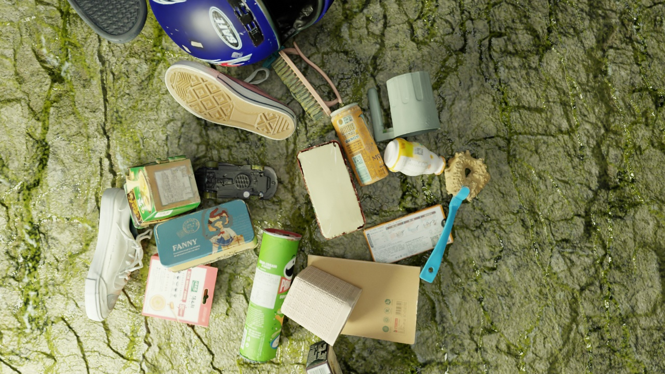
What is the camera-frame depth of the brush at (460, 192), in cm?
85.6
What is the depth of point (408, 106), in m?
0.82
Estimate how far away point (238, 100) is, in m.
0.82
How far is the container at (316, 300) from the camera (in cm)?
84.3
